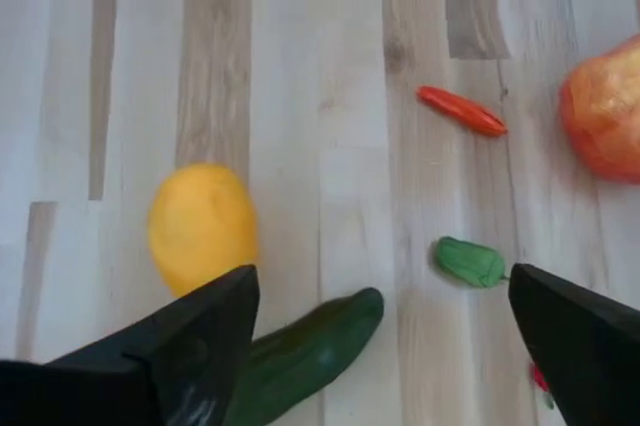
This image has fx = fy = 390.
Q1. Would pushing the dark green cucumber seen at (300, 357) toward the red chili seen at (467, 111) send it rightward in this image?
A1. Yes

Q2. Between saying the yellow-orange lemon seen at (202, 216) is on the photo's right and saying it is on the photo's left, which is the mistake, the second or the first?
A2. The first

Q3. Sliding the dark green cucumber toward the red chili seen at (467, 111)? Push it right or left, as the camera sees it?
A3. Right

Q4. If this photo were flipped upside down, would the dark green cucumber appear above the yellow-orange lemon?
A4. Yes

